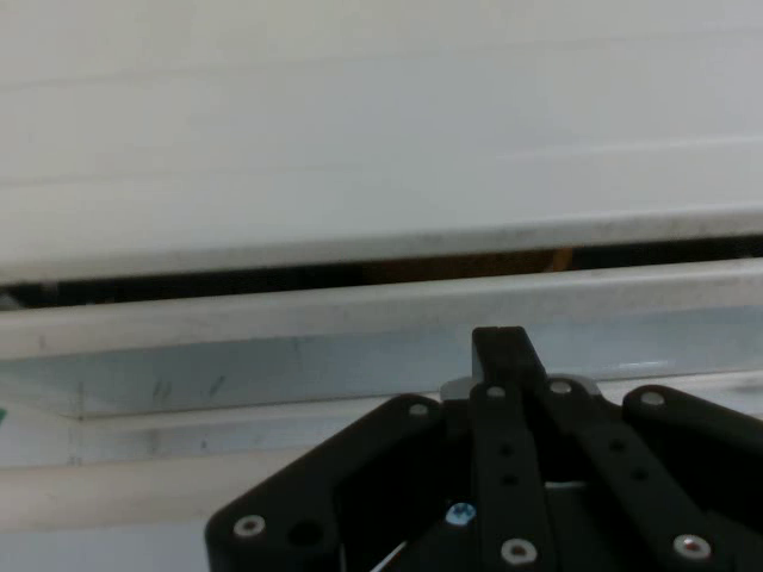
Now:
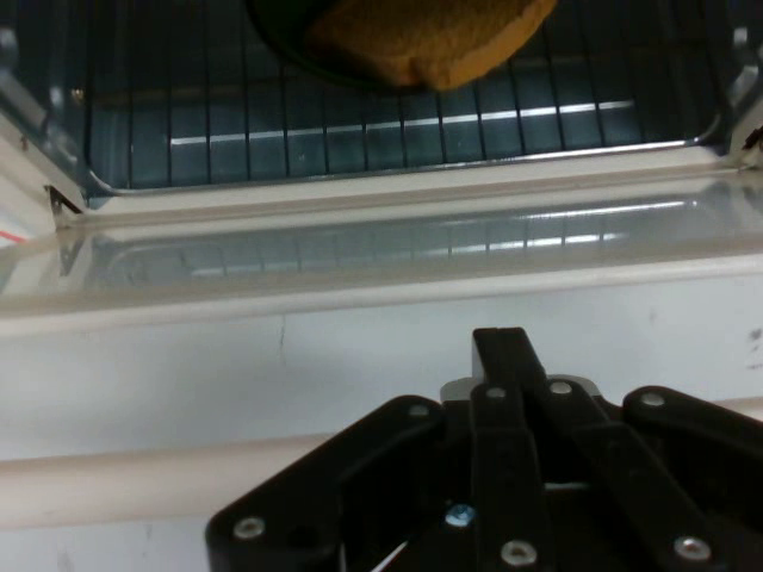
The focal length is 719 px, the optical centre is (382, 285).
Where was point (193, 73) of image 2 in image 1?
hidden
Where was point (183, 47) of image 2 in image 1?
hidden
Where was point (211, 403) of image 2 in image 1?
out of view
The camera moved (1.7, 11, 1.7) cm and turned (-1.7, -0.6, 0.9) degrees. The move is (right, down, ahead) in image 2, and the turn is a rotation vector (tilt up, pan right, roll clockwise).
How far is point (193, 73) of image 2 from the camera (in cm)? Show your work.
Same point in image 1: hidden, so can't triangulate
Depth ≈ 50.1 cm
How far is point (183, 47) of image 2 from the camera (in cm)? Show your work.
Same point in image 1: hidden, so can't triangulate
Depth ≈ 50.7 cm
